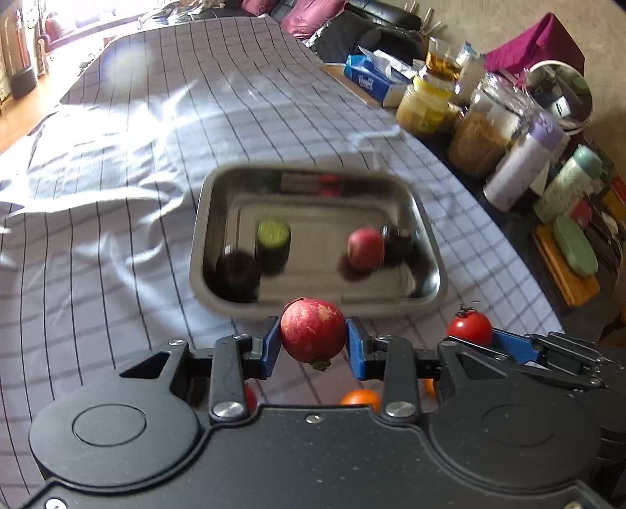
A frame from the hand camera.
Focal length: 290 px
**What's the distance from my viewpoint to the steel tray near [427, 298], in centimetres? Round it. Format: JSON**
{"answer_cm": 27}

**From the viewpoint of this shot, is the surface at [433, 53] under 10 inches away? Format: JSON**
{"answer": false}

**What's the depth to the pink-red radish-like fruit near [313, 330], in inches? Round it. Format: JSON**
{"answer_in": 5}

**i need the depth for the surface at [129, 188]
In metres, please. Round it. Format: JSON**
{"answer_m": 0.30}

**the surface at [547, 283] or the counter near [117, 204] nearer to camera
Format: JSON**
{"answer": "counter near [117, 204]"}

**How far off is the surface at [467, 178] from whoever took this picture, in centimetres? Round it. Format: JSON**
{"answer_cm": 46}

